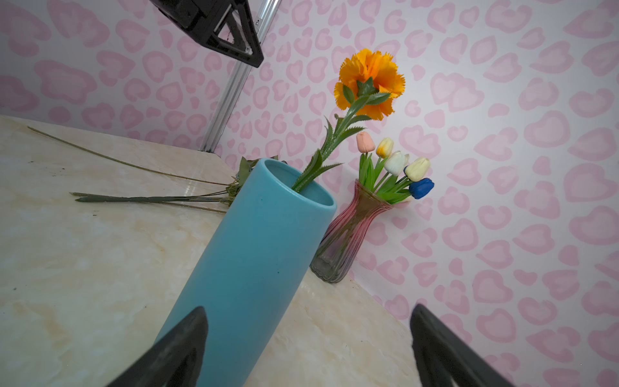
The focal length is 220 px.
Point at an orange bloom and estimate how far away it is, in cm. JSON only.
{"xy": [368, 63], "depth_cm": 24.0}
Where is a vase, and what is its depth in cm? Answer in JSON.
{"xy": [246, 277], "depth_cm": 15.4}
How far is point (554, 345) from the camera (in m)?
0.443
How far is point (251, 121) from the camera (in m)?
0.750
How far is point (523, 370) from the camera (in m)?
0.463
